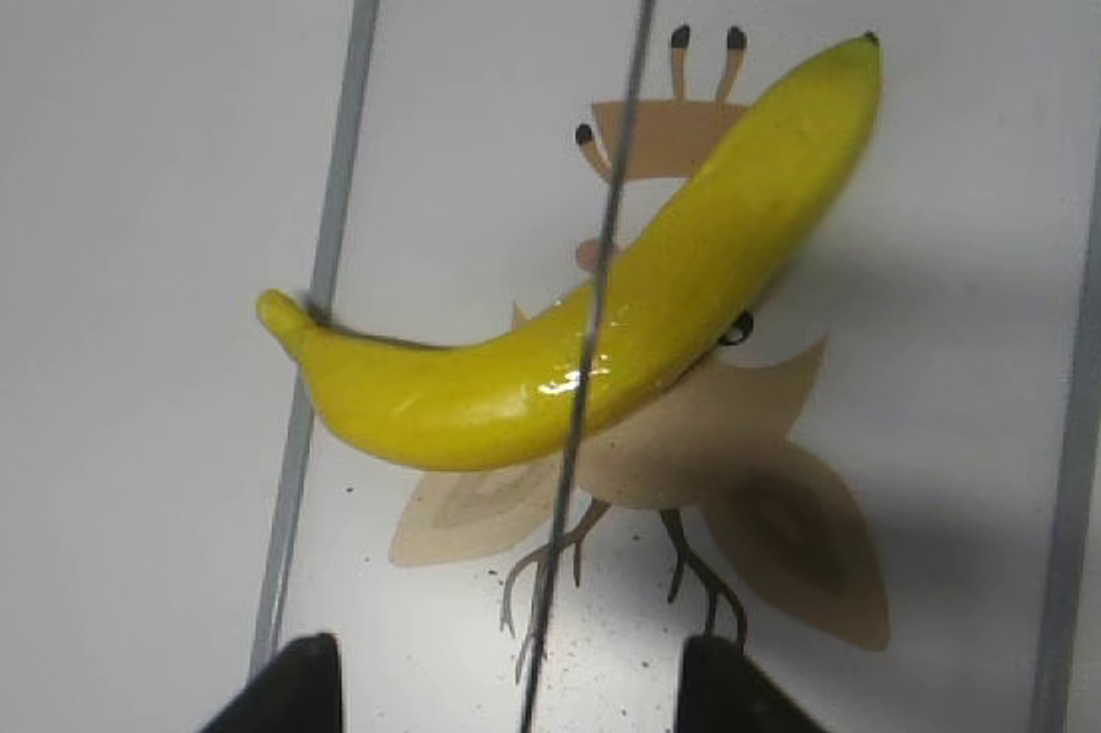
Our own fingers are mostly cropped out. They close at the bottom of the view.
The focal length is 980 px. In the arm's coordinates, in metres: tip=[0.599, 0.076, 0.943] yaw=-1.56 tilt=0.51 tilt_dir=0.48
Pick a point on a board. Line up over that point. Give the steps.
Board: at (964, 462)
Spot straight below the gripper: (637, 619)
Offset right in the image ≈ 0.085 m
Offset up in the image ≈ 0.044 m
Image right, in the arm's axes = (cos(yaw), sin(yaw)) = (cos(-1.56), sin(-1.56)) = (0.011, -1.000)
Image up, in the arm's axes = (-sin(yaw), cos(yaw)) = (1.000, 0.011)
Move = offset right × image right + offset up × image up = 0.085 × (0.011, -1.000) + 0.044 × (1.000, 0.011) = (0.045, -0.085) m
Target = tip + move = (0.599, 0.076) + (0.045, -0.085) = (0.644, -0.009) m
Length of the move = √(0.045² + (-0.085)²) = 0.096 m
Already lined up (within 0.02 m)? 0.096 ≥ 0.02, so no
